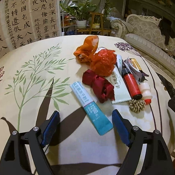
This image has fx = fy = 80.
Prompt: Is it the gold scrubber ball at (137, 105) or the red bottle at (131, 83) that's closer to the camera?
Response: gold scrubber ball

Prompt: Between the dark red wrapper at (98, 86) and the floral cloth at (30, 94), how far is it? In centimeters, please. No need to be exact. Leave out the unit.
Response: 13

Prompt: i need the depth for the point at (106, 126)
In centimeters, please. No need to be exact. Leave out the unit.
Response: 11

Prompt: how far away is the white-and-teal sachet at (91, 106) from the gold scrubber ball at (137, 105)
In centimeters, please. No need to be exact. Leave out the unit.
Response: 8

